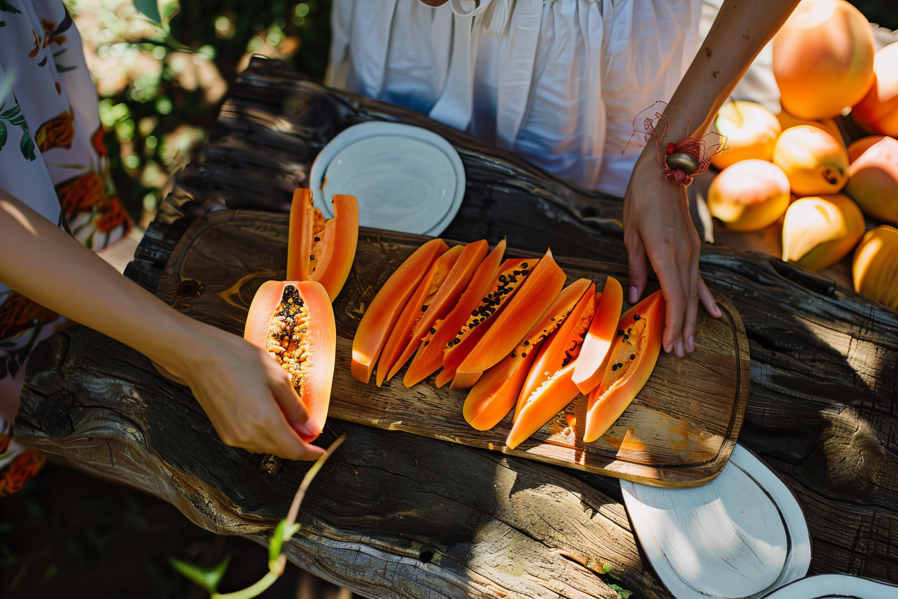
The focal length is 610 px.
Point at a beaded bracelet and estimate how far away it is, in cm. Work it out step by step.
Location: (679, 152)
Endpoints: (636, 116), (706, 170)
Apparent size = √((706 - 636)² + (170 - 116)²) = 88 px
Physical size ≈ 7.2 cm
Depth = focal length · physical size / apparent size = 610 · 7.2 / 88 = 49.9 cm
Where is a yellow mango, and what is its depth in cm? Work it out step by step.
Location: (821, 231)
Endpoints: (782, 256), (858, 207)
Apparent size = √((858 - 782)² + (256 - 207)²) = 90 px
Physical size ≈ 9.0 cm
Depth = focal length · physical size / apparent size = 610 · 9.0 / 90 = 61.0 cm
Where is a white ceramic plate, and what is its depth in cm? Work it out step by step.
Location: (391, 177)
Endpoints: (313, 162), (463, 191)
Apparent size = √((463 - 313)² + (191 - 162)²) = 153 px
Physical size ≈ 14.5 cm
Depth = focal length · physical size / apparent size = 610 · 14.5 / 153 = 57.8 cm
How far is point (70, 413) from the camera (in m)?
0.479
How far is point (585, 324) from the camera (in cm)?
49.4
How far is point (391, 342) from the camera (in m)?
0.477
